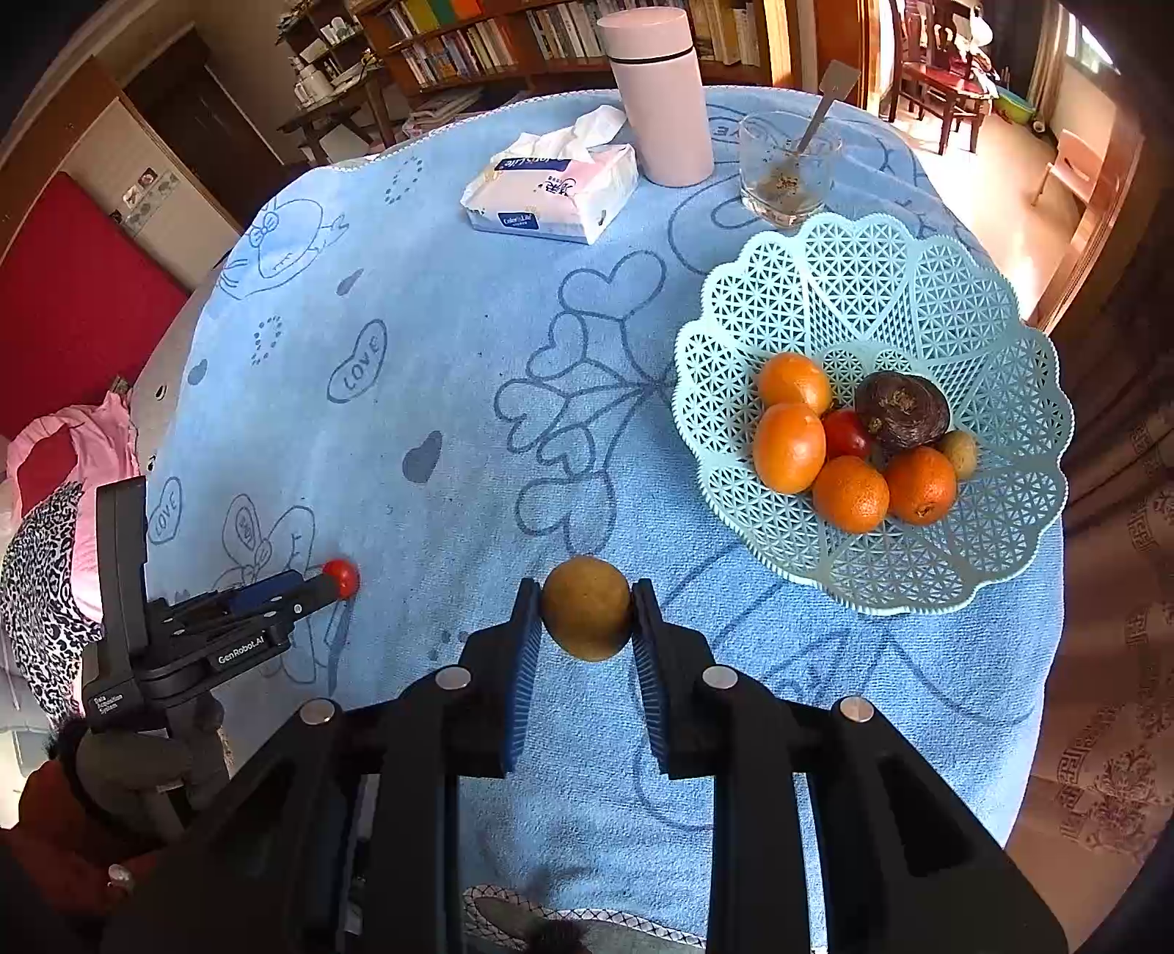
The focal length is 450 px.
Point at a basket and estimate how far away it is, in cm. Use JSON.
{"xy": [866, 293], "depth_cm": 21.1}
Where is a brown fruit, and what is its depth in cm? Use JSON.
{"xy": [587, 607], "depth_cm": 10.3}
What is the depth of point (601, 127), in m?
0.274
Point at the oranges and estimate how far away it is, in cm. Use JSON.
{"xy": [789, 448], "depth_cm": 18.4}
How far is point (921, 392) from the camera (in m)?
0.161
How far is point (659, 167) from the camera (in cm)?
30.0
